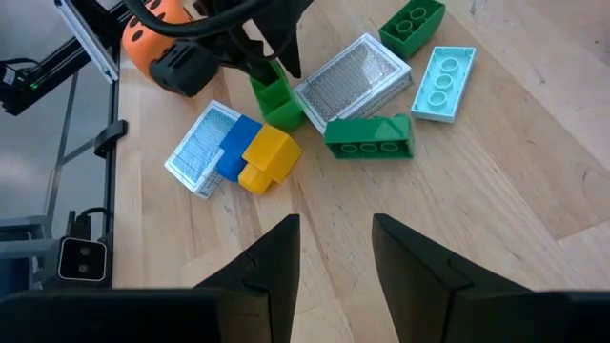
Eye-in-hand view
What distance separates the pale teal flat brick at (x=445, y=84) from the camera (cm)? Roughly 24.1 cm
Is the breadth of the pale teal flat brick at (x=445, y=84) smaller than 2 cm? No
